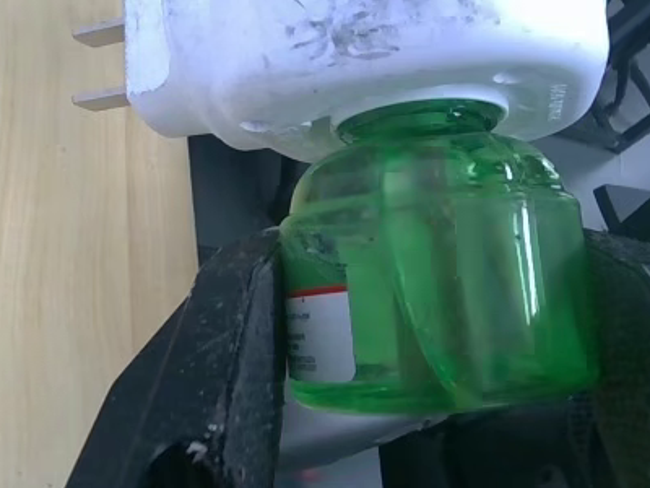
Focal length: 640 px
What distance is the point at (x=515, y=173) from the camera at (centimetres)? Return JSON.
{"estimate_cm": 8}
which is nearer, the point at (x=114, y=308) or the point at (x=382, y=301)
Return JSON.
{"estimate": "point at (x=382, y=301)"}
Does the point at (x=273, y=116) fall at a range of less than 4 centimeters from the camera? Return JSON.
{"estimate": false}
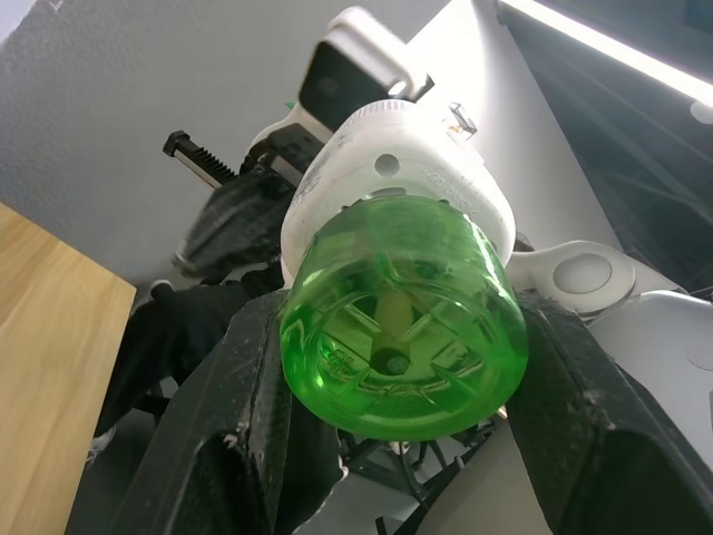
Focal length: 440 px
What distance is the point at (x=363, y=225) from the camera at (centimetres)? Return JSON.
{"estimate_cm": 8}
which is nearer, the point at (x=700, y=395) or the point at (x=438, y=300)
Return JSON.
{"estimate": "point at (x=438, y=300)"}
Does the point at (x=593, y=339) fall at a range of less than 4 centimeters from the camera? Return JSON.
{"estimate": false}
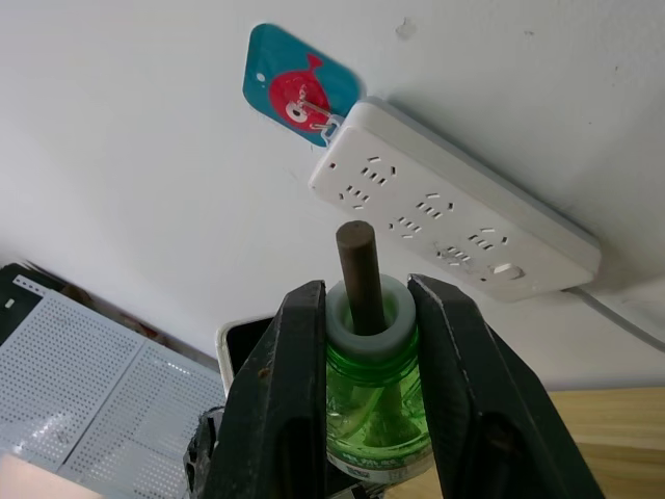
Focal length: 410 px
What distance is the point at (x=439, y=100) from the camera at (centimetres)? Return JSON.
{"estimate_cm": 21}
which is nearer, the point at (x=337, y=312) or the point at (x=496, y=140)
Return JSON.
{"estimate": "point at (x=337, y=312)"}
Does the point at (x=427, y=95) fall at a range of less than 50 centimeters from the camera? Return JSON.
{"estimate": true}
